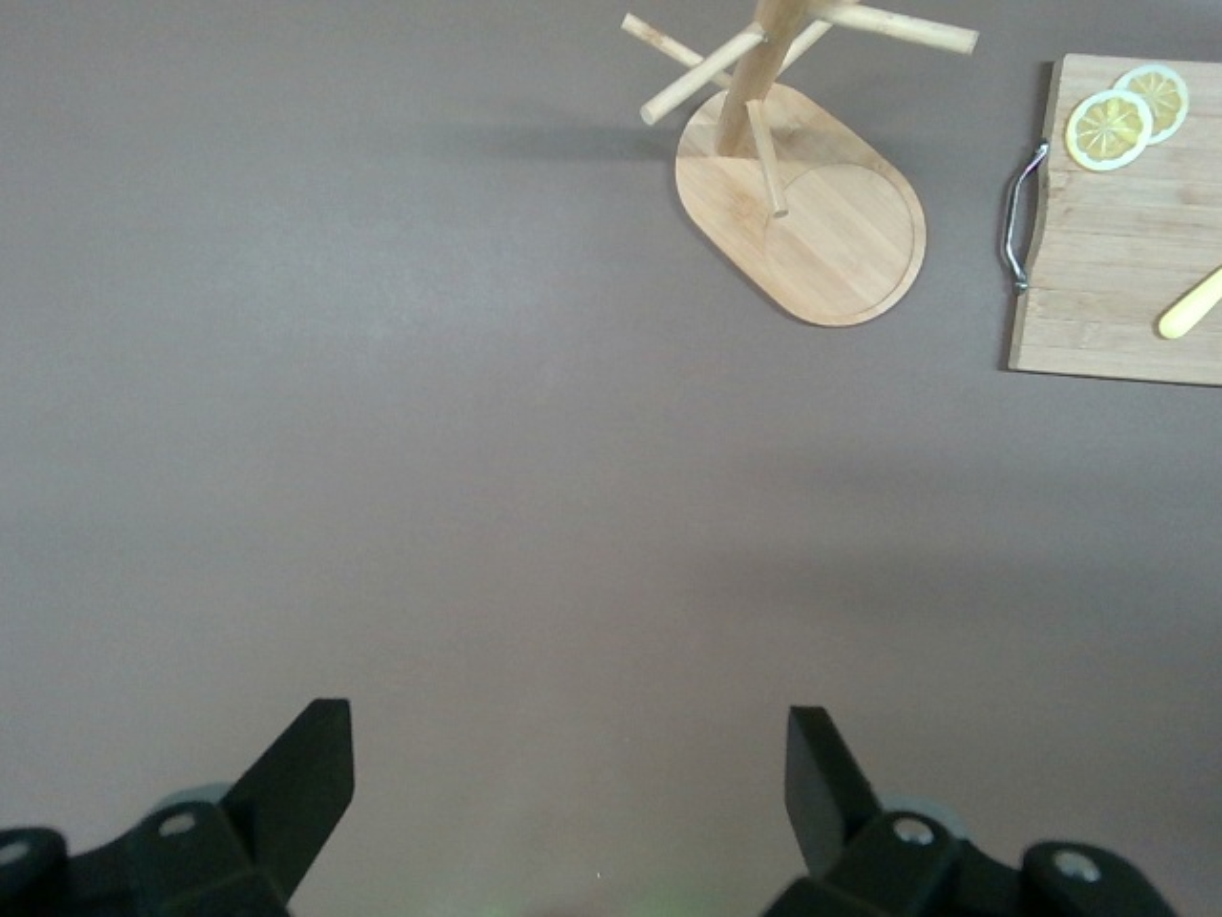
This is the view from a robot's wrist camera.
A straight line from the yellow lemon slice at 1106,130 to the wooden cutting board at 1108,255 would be 0.092 meters long.
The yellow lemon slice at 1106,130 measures 0.063 meters across.
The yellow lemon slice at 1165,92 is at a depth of 0.557 meters.
